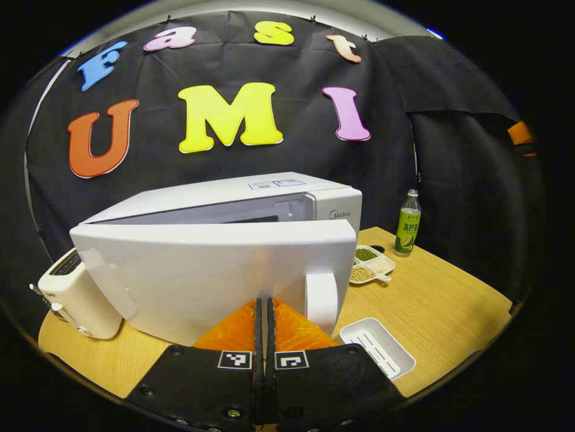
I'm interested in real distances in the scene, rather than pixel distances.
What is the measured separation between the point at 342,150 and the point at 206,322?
29.23 inches

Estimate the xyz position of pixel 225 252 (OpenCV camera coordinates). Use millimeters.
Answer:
(-42, 28, 124)

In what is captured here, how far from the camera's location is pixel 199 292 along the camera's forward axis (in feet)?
0.454

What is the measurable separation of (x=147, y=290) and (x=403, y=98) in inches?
47.27

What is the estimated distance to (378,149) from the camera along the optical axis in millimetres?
719

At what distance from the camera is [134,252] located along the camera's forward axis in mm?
121

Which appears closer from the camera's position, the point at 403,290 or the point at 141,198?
the point at 141,198

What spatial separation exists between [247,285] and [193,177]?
54.4cm

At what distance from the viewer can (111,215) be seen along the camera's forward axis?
0.604 feet

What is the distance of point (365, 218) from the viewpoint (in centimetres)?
77.0

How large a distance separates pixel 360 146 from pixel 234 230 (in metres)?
0.744

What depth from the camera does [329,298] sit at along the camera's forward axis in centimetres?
12.0

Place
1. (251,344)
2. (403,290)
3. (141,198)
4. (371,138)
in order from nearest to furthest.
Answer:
(251,344) < (141,198) < (403,290) < (371,138)

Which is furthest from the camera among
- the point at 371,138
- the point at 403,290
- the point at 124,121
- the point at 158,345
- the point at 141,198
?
the point at 371,138

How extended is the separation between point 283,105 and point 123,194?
667 millimetres

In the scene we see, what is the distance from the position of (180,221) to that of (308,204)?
158mm

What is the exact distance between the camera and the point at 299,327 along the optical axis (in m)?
0.097

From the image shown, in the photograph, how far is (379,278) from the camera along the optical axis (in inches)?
14.81

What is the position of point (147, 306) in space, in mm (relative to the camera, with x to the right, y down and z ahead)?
(-156, 117, 150)

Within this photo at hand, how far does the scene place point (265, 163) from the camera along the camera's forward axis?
2.107 ft

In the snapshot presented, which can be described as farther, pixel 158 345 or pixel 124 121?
pixel 124 121

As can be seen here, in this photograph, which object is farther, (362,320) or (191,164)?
(191,164)

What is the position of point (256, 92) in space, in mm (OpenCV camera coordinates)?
(-100, -519, 562)
